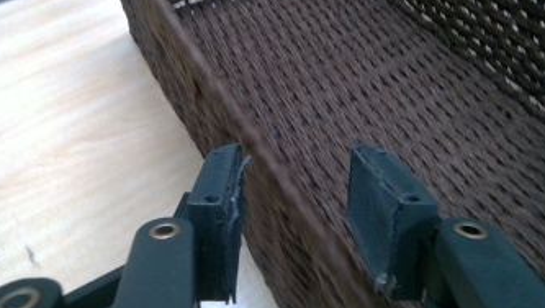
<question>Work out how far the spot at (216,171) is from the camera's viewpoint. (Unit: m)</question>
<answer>About 0.088 meters.</answer>
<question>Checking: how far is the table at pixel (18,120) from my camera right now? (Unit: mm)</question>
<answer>About 270 millimeters.</answer>
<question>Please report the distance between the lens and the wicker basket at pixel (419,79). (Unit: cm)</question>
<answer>About 29.7 centimeters.</answer>
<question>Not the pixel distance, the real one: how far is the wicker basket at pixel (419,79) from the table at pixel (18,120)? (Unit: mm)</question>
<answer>About 324 millimeters.</answer>
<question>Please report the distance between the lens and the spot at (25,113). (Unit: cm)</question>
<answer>About 27.4 centimeters.</answer>
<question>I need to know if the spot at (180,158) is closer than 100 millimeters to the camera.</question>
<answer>Nope.</answer>
